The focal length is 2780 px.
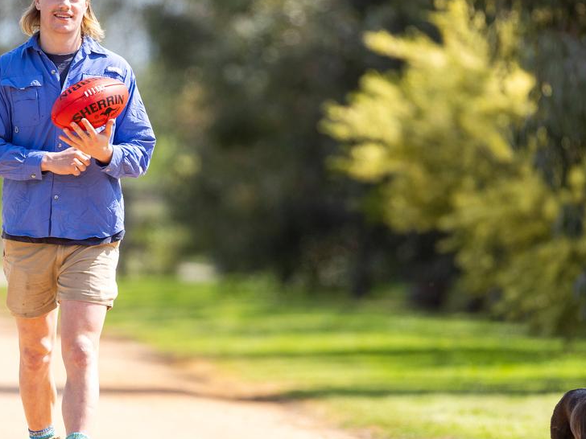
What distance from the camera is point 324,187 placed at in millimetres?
61827

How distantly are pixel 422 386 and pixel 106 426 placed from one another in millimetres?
8840

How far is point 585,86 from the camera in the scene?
25878 millimetres

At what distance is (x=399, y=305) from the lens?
64.1 metres

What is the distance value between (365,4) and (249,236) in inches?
392

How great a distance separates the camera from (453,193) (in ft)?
140

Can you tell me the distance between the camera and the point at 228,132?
67.2 metres

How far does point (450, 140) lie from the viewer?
4122 centimetres

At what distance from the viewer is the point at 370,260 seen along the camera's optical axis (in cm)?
6445

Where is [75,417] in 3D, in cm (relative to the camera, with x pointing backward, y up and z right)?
(-1309, -93, -102)

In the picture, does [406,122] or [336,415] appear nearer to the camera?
[336,415]

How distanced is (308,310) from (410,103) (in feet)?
49.4

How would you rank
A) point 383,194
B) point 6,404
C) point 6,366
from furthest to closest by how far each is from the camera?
point 383,194 → point 6,366 → point 6,404

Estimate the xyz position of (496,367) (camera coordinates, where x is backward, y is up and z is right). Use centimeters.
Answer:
(-3373, -180, 246)

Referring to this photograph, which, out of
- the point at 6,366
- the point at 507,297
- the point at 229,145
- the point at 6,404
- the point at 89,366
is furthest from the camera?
the point at 229,145

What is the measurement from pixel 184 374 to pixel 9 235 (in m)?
19.9

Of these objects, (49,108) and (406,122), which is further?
(406,122)

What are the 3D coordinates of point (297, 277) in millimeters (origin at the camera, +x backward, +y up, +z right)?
(-69497, -1456, 111)

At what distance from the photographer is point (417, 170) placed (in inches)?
1663

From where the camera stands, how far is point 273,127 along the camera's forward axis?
63949mm

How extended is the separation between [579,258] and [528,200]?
1.33m

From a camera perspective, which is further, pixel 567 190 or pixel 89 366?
pixel 567 190

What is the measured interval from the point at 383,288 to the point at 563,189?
1767 inches
